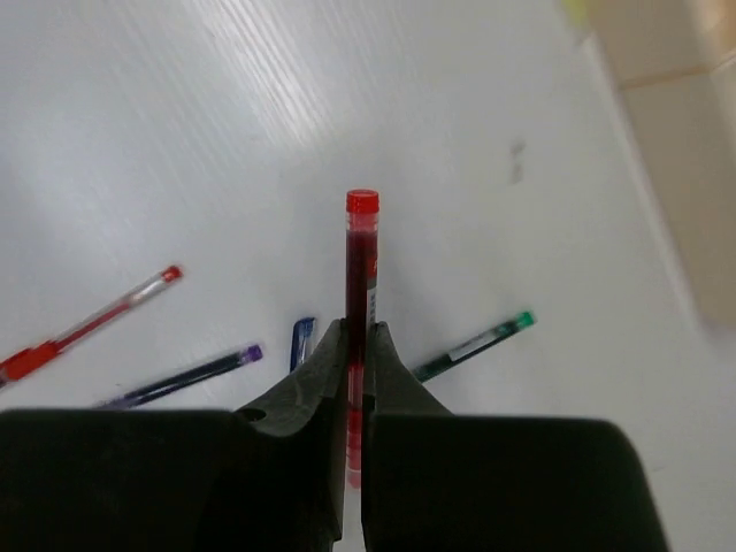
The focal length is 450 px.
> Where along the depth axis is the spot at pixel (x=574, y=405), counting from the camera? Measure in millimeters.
Approximately 317 millimeters.
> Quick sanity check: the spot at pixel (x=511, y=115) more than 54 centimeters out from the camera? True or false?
False.
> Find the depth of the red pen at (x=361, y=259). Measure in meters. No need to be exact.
0.13 meters from the camera.
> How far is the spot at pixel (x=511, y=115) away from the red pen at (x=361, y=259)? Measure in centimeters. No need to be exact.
~18 centimeters
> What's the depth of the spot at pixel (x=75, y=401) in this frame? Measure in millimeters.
It's 271 millimeters away.
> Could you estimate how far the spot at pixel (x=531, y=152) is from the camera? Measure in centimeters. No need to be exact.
It's about 27 centimeters away.
